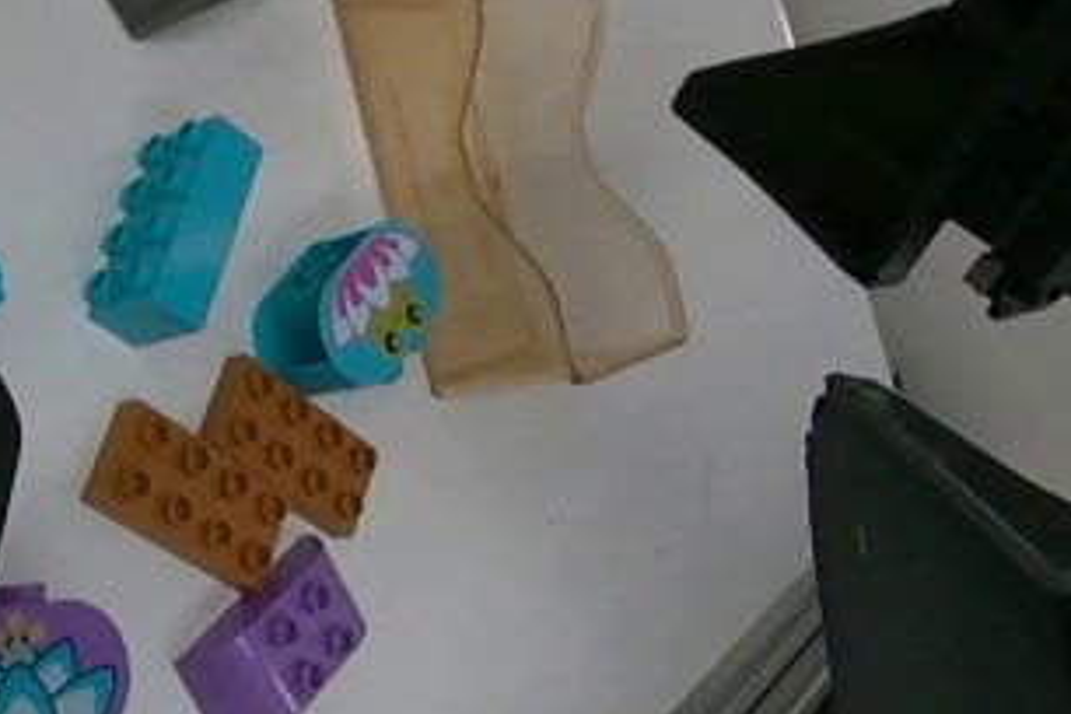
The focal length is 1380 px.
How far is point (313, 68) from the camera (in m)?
0.48
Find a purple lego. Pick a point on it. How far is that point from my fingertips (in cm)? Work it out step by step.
Where the fingertips would meet: at (374, 412), depth ≈ 14.9 cm
Purple lego: at (285, 638), depth ≈ 39.2 cm
Forward = object depth - fingertip depth = 39.2 - 14.9 = 24.3 cm
Right of the fingertips ≈ -3.5 cm
Down from the fingertips ≈ 9.2 cm
Straight-line distance = √(forward² + right² + down²) = √(24.3² + (-3.5)² + 9.2²) = 26.2 cm
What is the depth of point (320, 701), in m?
0.42
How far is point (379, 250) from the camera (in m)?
0.44
